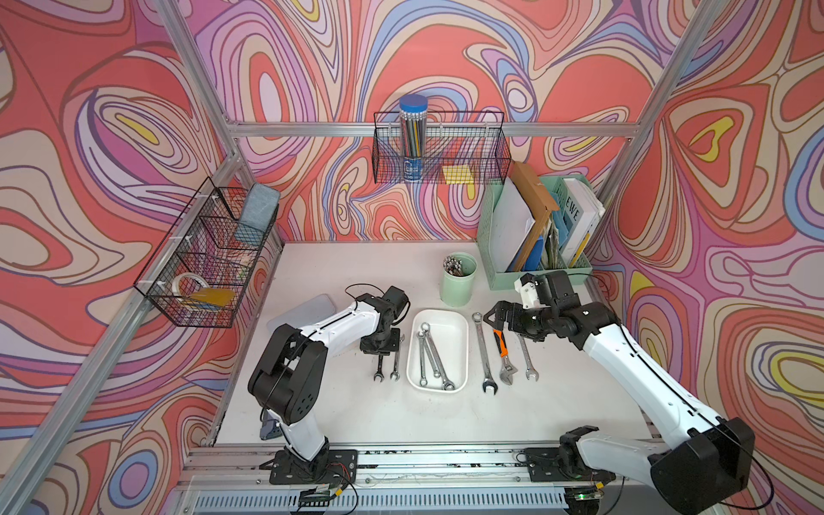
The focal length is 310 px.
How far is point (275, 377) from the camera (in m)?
0.487
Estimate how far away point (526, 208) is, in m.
0.910
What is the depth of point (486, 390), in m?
0.863
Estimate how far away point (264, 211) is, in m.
0.828
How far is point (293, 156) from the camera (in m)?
0.989
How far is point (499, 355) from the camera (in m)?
0.930
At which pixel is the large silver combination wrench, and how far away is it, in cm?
(489, 383), 87.5 cm
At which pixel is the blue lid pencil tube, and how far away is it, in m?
(413, 147), 0.794 m
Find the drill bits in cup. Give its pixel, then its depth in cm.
(454, 266), 92.1 cm
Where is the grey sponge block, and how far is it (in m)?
(261, 204), 0.823 m
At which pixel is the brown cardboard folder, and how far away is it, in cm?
(540, 204), 85.9 cm
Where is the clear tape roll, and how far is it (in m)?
(176, 291), 0.666 m
